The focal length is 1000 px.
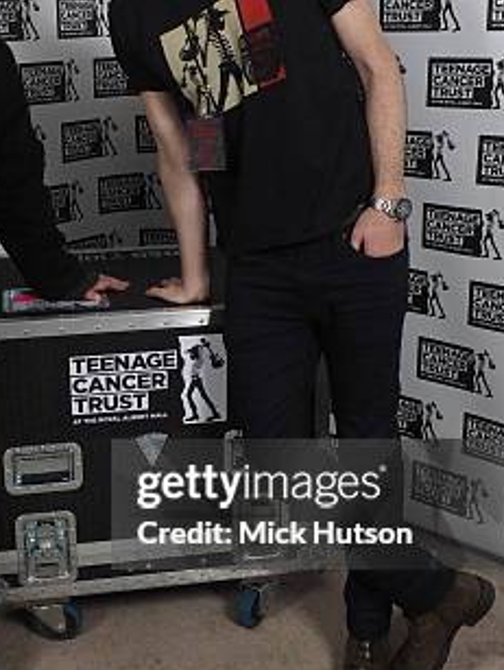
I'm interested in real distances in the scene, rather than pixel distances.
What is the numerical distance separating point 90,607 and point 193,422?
534 mm

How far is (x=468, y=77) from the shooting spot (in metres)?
2.24

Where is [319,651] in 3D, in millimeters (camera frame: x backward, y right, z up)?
(-2153, 138, -659)

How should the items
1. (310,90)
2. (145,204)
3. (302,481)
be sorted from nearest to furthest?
(310,90)
(302,481)
(145,204)

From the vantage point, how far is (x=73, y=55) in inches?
106

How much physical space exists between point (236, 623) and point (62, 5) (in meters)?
1.64

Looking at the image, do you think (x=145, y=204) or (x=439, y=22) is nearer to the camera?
(x=439, y=22)

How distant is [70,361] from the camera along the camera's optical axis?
201cm

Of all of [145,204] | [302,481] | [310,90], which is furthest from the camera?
[145,204]

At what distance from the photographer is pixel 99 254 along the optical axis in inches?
96.9

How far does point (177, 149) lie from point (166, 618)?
1041 mm

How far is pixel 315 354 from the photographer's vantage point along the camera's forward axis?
1929 millimetres

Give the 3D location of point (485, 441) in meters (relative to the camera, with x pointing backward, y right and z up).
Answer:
(-2.47, 0.55, -0.25)

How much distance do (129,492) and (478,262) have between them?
0.95m

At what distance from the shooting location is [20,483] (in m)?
2.08

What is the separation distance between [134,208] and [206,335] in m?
0.98

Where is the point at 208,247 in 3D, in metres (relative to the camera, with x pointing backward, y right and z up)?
(-2.15, -0.09, 0.19)

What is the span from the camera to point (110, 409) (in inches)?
81.3

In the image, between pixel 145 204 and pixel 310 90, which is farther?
pixel 145 204

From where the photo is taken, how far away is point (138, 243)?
2.97 m

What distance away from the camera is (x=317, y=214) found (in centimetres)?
177

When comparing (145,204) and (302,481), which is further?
(145,204)

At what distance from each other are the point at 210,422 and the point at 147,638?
49 centimetres
